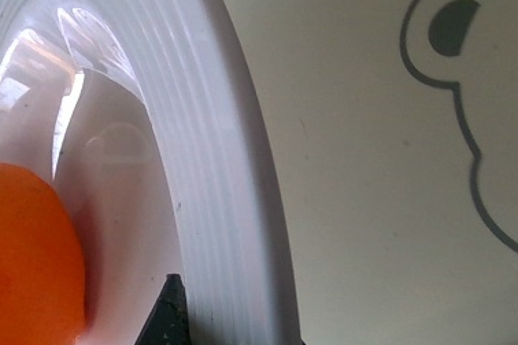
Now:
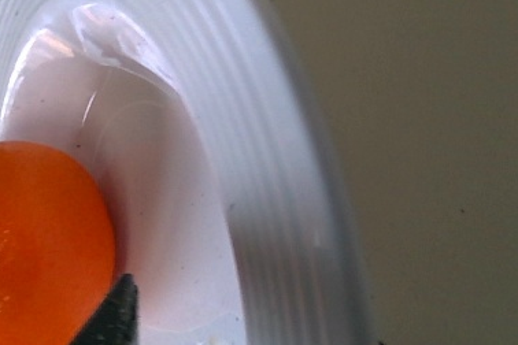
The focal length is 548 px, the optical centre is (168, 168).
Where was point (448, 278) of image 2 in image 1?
[346, 137]
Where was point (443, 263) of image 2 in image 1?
[344, 130]
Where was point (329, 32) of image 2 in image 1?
[295, 7]
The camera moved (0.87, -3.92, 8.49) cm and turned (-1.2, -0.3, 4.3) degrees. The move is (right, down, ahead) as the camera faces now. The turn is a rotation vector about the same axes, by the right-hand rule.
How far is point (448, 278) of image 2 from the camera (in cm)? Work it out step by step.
Match in image 1: (346, 137)
Lens distortion: small
Without the rotation = (346, 137) rotated by (1.2, 0.3, -4.3) degrees = (346, 112)
Parallax in y = 112 - 278 = -166 px
Pixels from centre = 112 - 168 = -56 px
Depth = (focal length * move down - pixels from centre * move ahead) / parallax = (548 * (-3.92) - (-56) * 8.49) / (-166) = (-2148.16 - (-475.44)) / (-166) = -1672.72 / (-166) = 10.1 cm
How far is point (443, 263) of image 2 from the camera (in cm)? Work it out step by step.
Match in image 1: (344, 130)
Lens distortion: small
Without the rotation = (344, 130) rotated by (1.2, 0.3, -4.3) degrees = (344, 105)
Parallax in y = 105 - 263 = -158 px
Pixels from centre = 105 - 168 = -63 px
Depth = (focal length * move down - pixels from centre * move ahead) / parallax = (548 * (-3.92) - (-63) * 8.49) / (-158) = (-2148.16 - (-534.87)) / (-158) = -1613.29 / (-158) = 10.2 cm
